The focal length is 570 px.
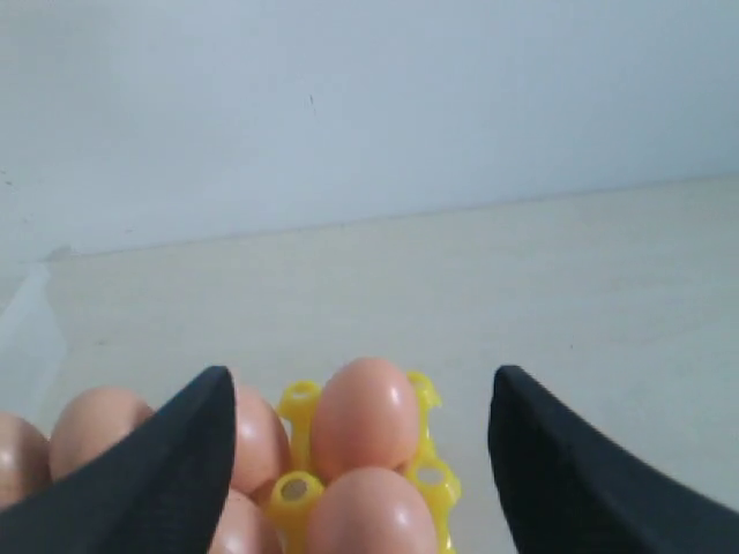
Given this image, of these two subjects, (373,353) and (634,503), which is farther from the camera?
(373,353)

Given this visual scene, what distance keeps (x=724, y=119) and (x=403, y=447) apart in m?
0.354

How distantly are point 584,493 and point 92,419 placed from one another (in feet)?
0.586

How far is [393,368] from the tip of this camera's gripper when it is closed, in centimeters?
9.4

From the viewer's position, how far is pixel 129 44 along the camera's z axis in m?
0.334

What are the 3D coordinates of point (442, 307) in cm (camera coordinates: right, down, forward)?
(4.4, 3.2, 33.2)

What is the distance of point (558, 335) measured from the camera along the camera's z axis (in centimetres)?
30.3

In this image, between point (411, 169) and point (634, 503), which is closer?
point (634, 503)

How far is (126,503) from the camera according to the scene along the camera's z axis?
0.070 m

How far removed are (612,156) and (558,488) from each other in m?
0.375

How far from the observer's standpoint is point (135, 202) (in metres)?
0.399

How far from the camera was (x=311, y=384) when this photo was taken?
23.9 cm

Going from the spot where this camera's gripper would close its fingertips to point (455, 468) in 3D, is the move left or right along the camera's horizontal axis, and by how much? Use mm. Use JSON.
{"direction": "right", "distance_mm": 38}

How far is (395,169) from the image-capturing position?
0.403 meters

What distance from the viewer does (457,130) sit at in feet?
1.278

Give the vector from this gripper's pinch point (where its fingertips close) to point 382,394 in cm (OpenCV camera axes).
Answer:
(0.6, 1.8, 8.1)

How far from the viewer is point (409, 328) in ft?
1.051

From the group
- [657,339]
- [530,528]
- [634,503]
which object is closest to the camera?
[634,503]

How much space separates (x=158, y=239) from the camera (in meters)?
0.420

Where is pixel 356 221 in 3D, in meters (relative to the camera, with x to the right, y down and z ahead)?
(-0.009, -0.024, 0.425)

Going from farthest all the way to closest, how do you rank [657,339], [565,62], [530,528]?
[565,62], [657,339], [530,528]

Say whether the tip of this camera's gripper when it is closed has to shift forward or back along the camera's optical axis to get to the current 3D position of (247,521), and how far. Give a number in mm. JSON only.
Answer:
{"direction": "forward", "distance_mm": 53}

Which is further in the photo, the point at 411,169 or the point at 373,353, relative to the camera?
the point at 411,169

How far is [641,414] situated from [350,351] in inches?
5.65

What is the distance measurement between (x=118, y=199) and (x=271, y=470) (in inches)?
10.39

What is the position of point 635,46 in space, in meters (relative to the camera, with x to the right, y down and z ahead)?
(0.170, -0.132, 0.366)

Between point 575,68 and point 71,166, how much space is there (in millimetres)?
336
